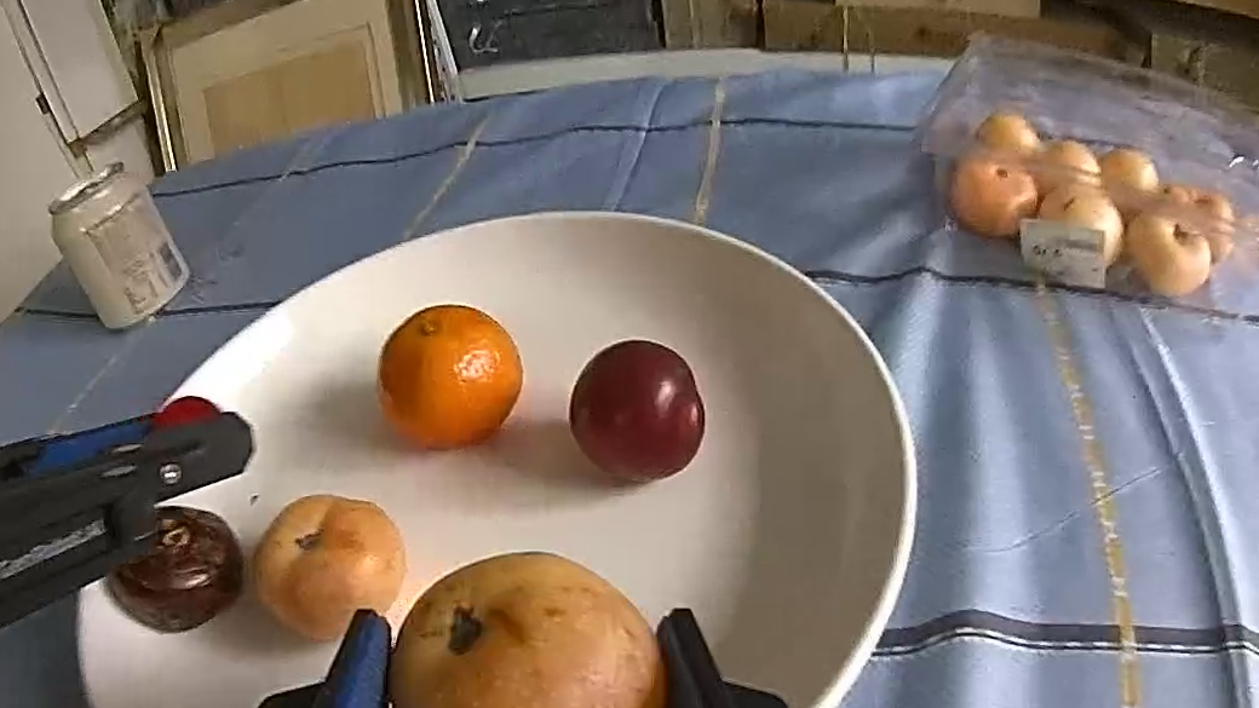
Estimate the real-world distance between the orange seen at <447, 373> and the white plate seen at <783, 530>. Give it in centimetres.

~10.9 centimetres

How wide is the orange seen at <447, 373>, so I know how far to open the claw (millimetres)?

Around 46 millimetres, I'd say.

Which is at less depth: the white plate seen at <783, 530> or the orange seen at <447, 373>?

The white plate is nearer.

